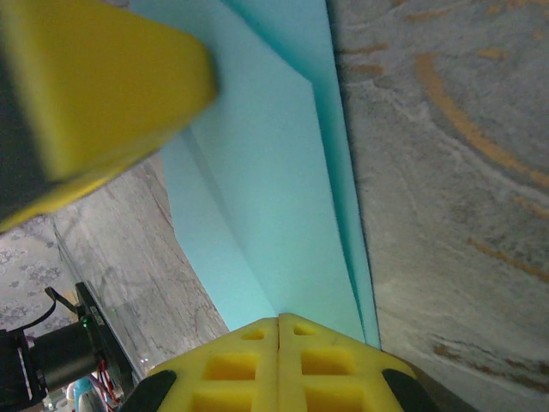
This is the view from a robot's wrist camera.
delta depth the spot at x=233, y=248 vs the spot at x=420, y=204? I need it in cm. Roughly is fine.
5 cm
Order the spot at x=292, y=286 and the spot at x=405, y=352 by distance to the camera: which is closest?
the spot at x=405, y=352
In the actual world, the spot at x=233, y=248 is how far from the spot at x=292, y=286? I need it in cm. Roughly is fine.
3 cm
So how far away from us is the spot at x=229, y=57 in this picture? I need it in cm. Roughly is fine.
8 cm
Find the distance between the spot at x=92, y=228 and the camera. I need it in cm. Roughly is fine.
31 cm
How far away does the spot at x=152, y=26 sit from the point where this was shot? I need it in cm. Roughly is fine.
7 cm
